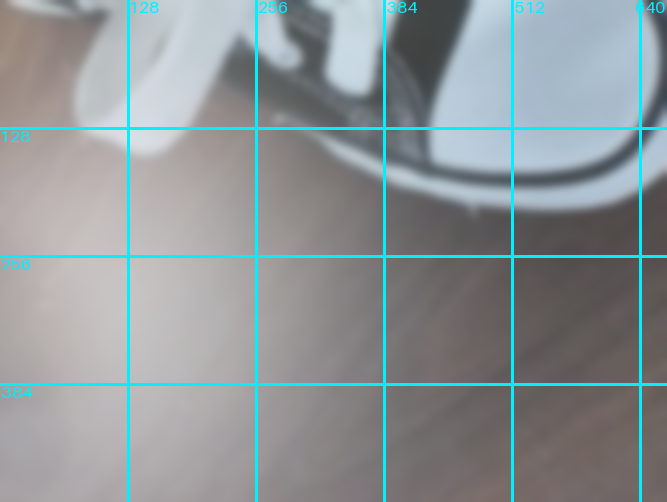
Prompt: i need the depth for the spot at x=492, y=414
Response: 0.233 meters

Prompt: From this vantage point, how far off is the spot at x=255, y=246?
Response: 0.255 meters

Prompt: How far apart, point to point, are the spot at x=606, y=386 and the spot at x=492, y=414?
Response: 0.041 meters

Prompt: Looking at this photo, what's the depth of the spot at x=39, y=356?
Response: 0.330 meters

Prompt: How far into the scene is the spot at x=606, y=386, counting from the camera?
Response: 0.213 meters

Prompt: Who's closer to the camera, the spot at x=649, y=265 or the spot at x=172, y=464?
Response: The spot at x=649, y=265

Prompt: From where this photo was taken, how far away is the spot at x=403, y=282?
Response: 0.234 meters

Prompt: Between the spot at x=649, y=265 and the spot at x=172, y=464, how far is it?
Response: 0.221 meters

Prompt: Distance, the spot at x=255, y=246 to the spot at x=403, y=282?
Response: 0.056 meters

